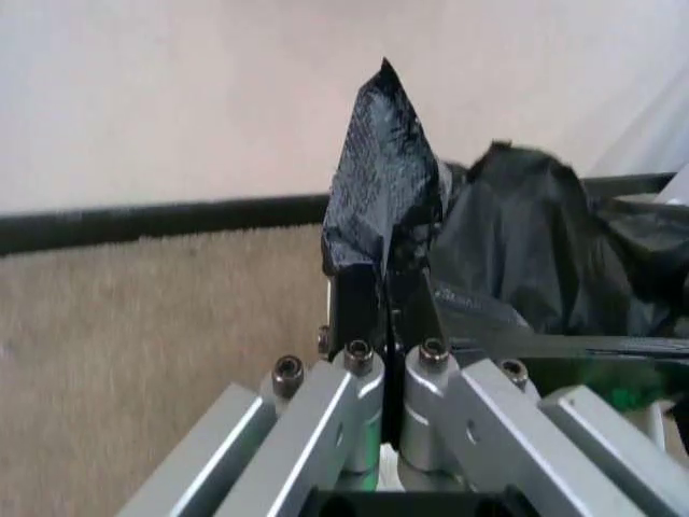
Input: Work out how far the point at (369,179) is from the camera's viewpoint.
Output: about 4.9 in
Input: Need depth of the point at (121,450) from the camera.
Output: about 15.6 in
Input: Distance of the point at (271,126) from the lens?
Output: about 20.0 in
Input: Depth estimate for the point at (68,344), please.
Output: about 17.6 in
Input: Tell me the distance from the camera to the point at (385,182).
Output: about 4.9 in
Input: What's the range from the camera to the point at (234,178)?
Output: about 21.3 in
